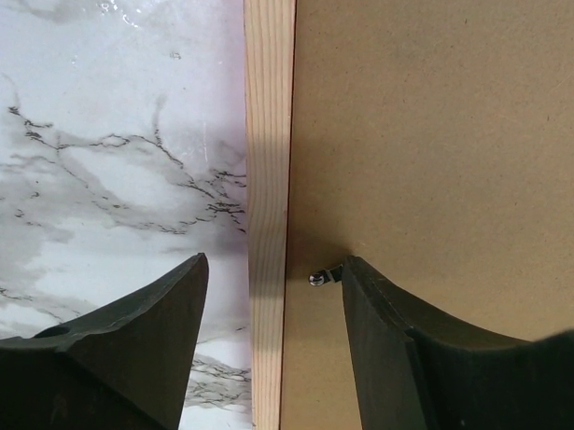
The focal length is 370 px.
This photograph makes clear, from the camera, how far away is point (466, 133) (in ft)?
0.416

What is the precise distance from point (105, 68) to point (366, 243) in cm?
11.8

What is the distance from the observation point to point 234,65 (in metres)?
0.127

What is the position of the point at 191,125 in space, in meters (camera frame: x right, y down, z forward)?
(-0.036, -0.034, 0.138)

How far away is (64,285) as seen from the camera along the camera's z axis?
178mm

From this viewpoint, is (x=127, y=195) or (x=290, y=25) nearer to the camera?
(x=290, y=25)

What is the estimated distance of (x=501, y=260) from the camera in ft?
0.499

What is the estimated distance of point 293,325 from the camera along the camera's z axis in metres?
0.176

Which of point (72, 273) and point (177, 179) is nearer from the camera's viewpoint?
point (177, 179)

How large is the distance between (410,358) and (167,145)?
115 millimetres

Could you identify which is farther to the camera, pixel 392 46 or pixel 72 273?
pixel 72 273

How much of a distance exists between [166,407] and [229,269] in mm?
78

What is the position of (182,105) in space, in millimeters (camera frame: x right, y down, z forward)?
(-38, -40, 134)

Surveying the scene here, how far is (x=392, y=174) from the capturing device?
5.35 inches

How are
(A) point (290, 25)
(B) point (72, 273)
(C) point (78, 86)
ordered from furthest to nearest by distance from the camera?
(B) point (72, 273)
(C) point (78, 86)
(A) point (290, 25)

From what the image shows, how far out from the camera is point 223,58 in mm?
126

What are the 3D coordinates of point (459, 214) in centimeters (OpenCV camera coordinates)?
(6.8, 0.0, 14.2)

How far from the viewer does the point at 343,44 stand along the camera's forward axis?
0.377 feet

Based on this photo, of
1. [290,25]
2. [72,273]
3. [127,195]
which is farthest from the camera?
[72,273]

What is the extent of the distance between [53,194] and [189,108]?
0.072 m

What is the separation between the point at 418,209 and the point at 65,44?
140 millimetres

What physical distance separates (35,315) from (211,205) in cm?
11.8

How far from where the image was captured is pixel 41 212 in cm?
15.8
